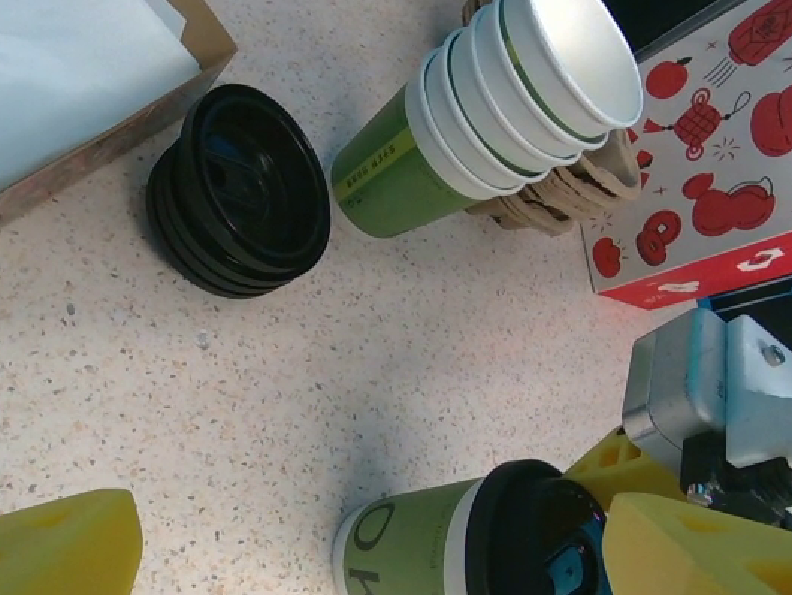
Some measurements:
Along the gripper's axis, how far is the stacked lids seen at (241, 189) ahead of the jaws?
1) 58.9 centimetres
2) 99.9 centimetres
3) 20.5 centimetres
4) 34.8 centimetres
3
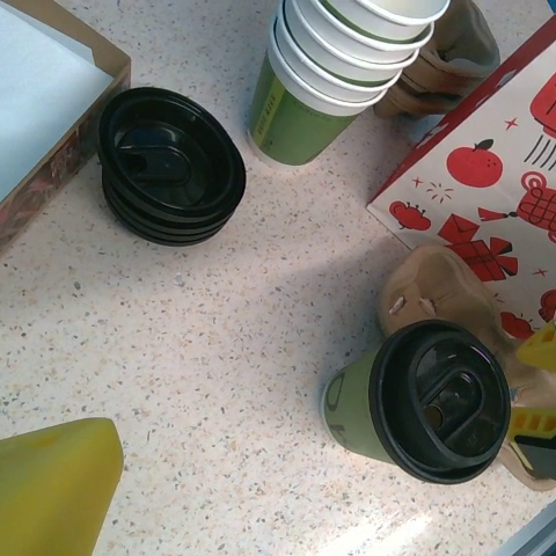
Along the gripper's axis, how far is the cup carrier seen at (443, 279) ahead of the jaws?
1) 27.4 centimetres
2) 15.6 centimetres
1
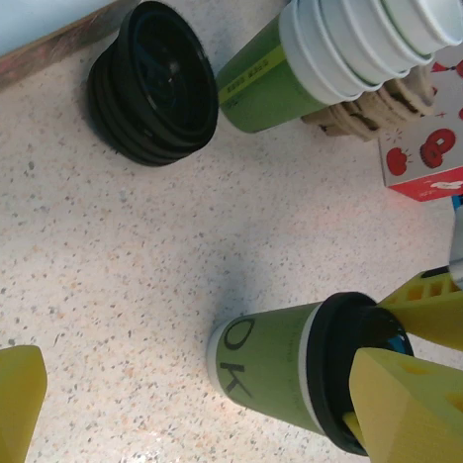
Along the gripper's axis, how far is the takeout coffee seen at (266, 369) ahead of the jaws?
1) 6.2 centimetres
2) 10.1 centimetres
2
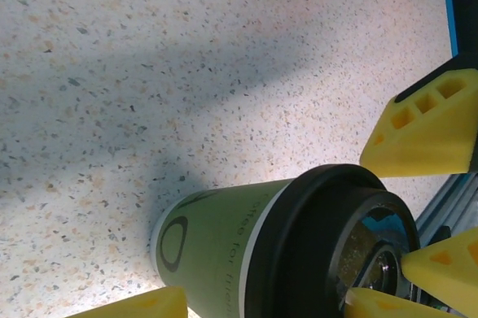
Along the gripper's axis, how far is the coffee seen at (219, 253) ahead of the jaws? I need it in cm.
2.1 centimetres
